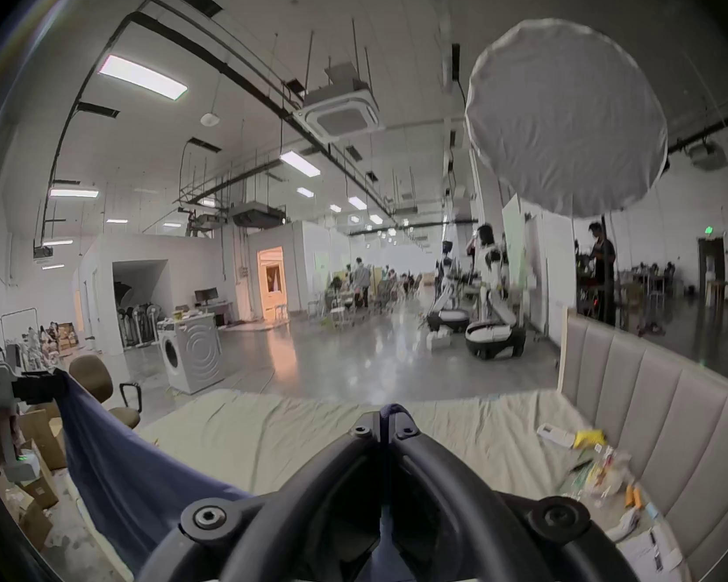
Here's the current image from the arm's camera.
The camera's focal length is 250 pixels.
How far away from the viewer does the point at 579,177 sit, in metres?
approx. 0.67 metres
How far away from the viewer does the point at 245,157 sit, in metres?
approx. 5.95 metres
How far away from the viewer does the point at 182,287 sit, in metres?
approx. 6.05 metres
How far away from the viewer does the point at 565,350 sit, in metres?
approx. 0.81 metres
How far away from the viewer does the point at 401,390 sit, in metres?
approx. 2.22 metres
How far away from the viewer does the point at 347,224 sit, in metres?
approx. 8.07 metres
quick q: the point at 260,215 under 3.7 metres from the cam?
no
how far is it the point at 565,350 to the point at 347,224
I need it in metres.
approx. 7.80 metres
